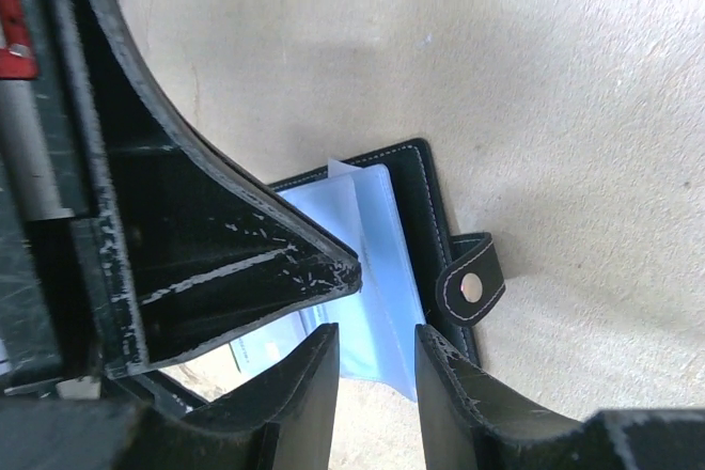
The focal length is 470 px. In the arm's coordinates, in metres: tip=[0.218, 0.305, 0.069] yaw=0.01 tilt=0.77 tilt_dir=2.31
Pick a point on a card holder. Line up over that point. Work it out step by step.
Card holder: pixel (445, 287)
Spot straight below the gripper: (443, 294)
Offset right in the picture ~ 0.017 m
Offset up in the picture ~ 0.016 m
Picture right, in the arm's axes = (cos(yaw), sin(yaw)) = (cos(0.01), sin(0.01)) = (1.000, 0.010)
Picture up, in the arm's axes = (-sin(yaw), cos(yaw)) = (-0.010, 1.000)
Move = offset right * picture right + offset up * picture up = 0.017 * (1.000, 0.010) + 0.016 * (-0.010, 1.000) = (0.017, 0.016) m
Goal = tip + move = (0.218, 0.305) + (0.017, 0.016) = (0.235, 0.321) m
Length of the move = sqrt(0.017**2 + 0.016**2) = 0.023 m
Lined up to begin with (within 0.02 m)? 0.023 >= 0.02, so no
